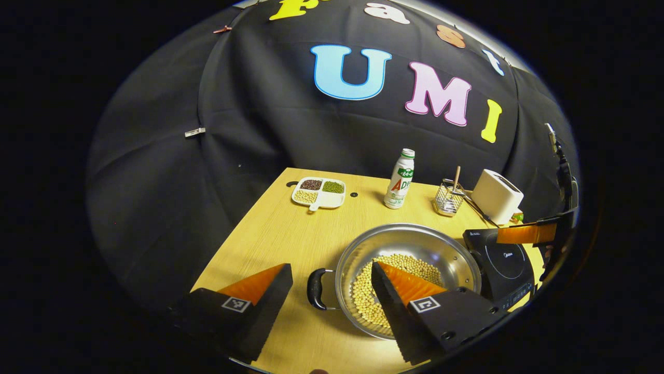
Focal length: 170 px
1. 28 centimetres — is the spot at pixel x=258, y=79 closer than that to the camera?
No
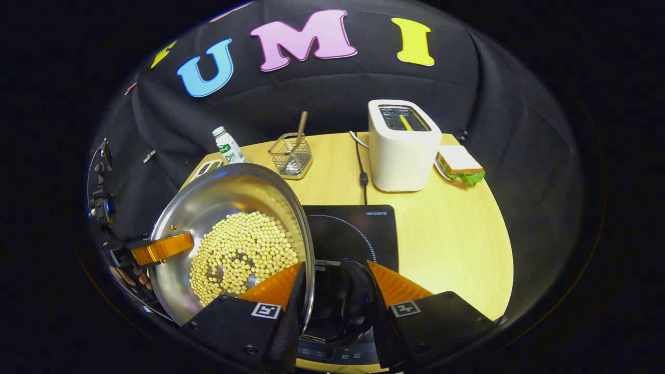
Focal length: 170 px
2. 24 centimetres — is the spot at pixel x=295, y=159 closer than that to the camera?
No
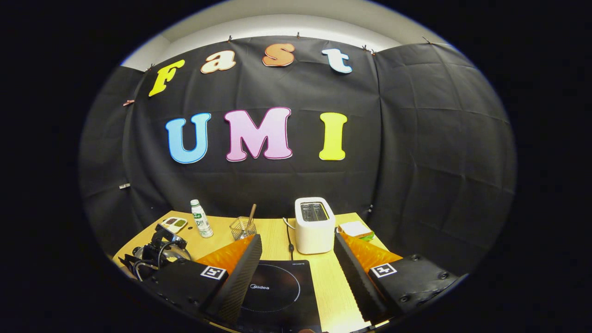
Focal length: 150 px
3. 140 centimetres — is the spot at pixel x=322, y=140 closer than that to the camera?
Yes
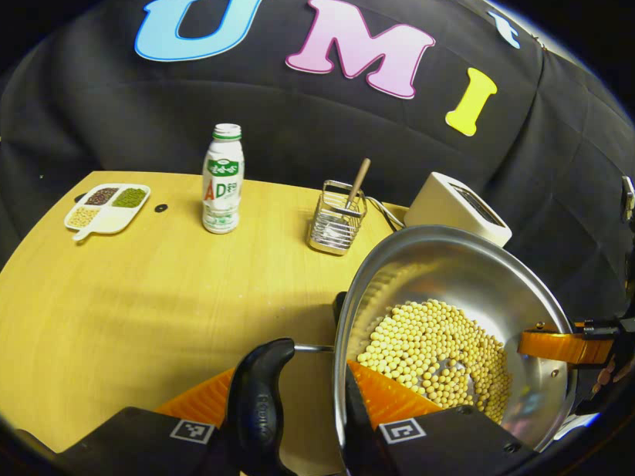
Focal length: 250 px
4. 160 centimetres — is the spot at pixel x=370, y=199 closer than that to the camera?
Yes
